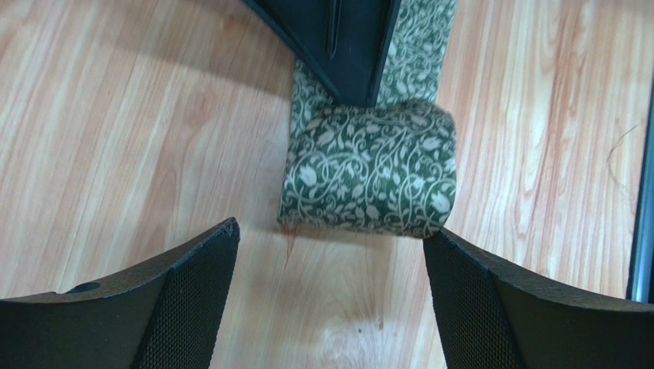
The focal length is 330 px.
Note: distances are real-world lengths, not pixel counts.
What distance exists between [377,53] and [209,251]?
10.1cm

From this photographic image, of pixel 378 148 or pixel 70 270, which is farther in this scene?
pixel 70 270

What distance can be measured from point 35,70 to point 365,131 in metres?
0.160

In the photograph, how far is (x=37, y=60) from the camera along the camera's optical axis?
0.512ft

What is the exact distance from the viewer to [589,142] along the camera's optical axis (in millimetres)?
201

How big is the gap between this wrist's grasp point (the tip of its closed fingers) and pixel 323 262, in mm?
28

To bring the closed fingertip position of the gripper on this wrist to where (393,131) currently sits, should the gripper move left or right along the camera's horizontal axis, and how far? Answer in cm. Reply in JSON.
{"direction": "right", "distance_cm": 2.4}

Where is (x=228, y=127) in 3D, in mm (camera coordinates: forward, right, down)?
(167, -53, -31)

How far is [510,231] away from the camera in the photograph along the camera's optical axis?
186 mm

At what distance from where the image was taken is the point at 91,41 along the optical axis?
6.34 inches

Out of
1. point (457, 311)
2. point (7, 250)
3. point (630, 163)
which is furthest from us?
point (630, 163)

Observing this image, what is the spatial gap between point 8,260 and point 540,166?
10.80 inches

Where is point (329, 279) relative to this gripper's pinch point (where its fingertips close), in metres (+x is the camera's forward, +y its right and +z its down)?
(0.019, 0.000, 0.028)

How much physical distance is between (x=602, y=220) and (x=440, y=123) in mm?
147

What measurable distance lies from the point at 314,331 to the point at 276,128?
10.4 cm

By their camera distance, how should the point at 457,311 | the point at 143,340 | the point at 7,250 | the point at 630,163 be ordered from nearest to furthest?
1. the point at 143,340
2. the point at 457,311
3. the point at 7,250
4. the point at 630,163

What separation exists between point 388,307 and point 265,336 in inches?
2.49

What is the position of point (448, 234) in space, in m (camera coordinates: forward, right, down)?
(0.126, 0.044, 0.018)

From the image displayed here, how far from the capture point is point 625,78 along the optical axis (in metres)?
0.210

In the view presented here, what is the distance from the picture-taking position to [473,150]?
7.39 inches

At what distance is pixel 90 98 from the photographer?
0.158 m

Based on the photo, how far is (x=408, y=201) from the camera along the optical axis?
120 mm

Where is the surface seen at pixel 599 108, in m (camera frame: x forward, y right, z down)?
(0.205, 0.167, -0.050)

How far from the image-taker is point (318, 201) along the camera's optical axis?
0.124 m

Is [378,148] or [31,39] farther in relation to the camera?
[31,39]

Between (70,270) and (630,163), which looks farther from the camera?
(630,163)

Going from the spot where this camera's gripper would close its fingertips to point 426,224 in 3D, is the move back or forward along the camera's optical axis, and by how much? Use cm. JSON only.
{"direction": "back", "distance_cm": 2.6}
